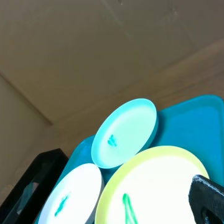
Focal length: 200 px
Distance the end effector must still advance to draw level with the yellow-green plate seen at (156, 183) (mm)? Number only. 167
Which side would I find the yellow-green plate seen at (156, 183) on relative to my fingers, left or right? right
